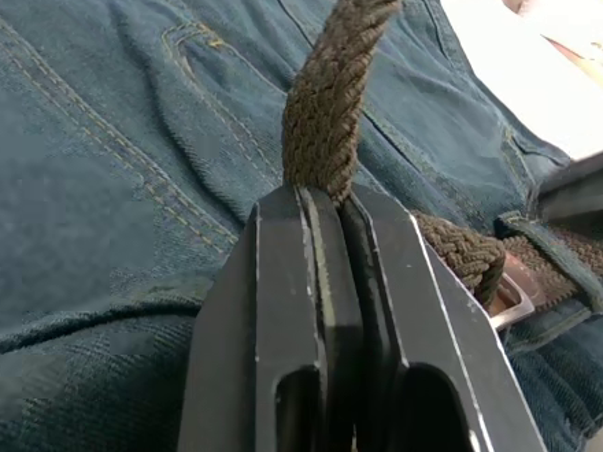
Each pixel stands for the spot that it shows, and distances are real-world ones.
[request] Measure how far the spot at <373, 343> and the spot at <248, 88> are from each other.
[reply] 7.2 in
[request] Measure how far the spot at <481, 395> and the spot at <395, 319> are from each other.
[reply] 0.5 in
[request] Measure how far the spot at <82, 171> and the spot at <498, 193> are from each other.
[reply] 8.0 in
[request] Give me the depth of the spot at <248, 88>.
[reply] 9.0 in
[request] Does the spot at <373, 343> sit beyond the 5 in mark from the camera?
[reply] No
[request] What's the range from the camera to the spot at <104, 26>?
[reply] 8.3 in
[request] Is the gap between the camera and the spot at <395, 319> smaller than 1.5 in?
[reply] No
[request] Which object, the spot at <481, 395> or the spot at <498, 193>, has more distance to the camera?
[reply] The spot at <498, 193>
